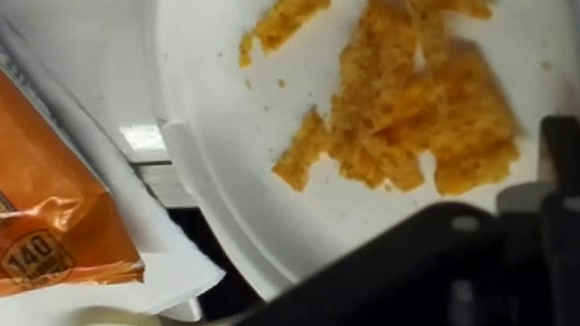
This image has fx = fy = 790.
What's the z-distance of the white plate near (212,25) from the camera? 8.4 inches.
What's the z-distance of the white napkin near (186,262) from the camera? 11.9 inches.
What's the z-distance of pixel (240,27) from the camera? 8.3 inches.
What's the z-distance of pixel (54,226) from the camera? 11.1 inches.
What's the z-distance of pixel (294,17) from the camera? 8.0 inches.
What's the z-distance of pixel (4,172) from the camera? 10.6 inches.
